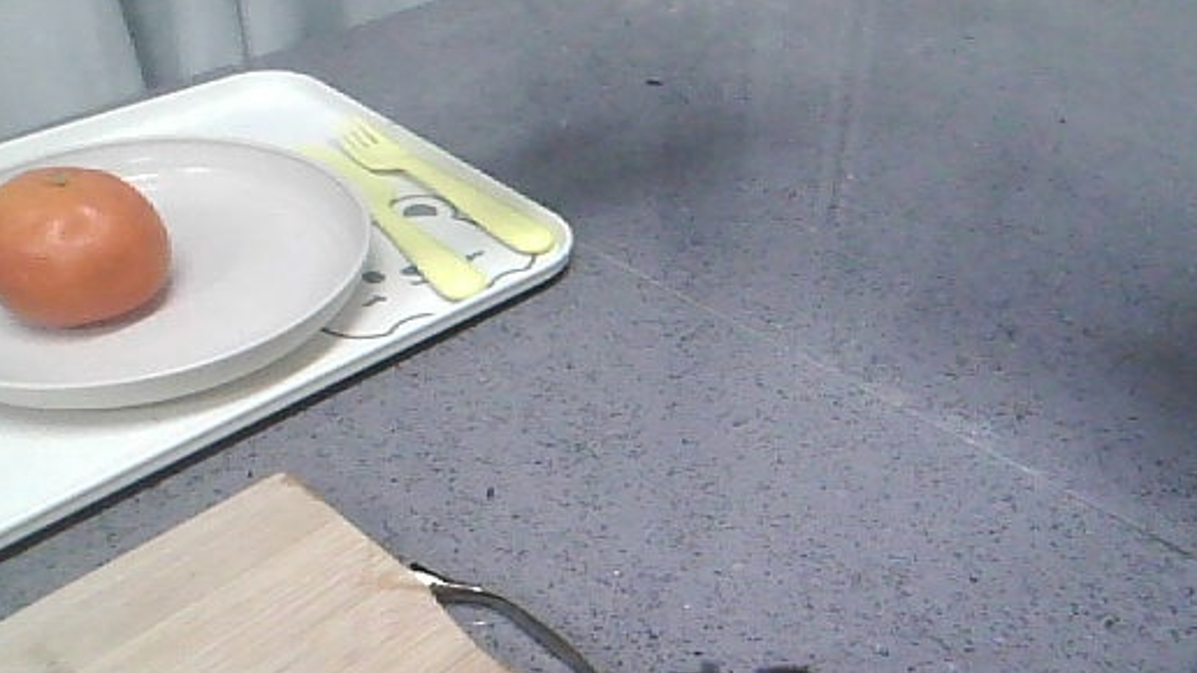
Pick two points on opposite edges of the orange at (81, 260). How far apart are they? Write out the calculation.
Real size ≈ 6.4 cm
Edge pixels: (81, 168), (81, 326)
Size in the image = 326 - 168 = 158 px
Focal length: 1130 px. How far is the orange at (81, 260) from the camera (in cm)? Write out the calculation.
Depth = focal length × real size / size in the image = 1130 × 6.4 / 158 = 45.8 cm
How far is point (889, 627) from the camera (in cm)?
39.8
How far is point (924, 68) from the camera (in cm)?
75.7
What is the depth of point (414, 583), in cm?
37.7
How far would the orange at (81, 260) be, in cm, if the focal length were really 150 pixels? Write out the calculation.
Depth = focal length × real size / size in the image = 150 × 6.4 / 158 = 6.1 cm
